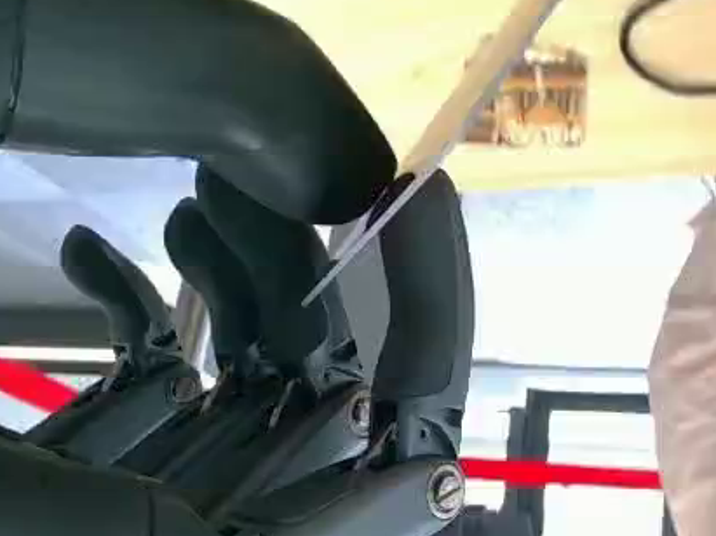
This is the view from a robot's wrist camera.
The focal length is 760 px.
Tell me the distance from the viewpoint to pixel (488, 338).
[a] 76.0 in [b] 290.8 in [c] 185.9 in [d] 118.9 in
d
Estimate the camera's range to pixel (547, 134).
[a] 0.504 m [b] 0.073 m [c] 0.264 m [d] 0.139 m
a
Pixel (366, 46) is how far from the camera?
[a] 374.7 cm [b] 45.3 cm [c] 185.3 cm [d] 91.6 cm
b
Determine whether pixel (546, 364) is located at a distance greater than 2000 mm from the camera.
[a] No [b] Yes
b
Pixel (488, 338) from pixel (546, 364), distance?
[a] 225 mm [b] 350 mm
b
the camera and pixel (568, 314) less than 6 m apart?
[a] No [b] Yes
b
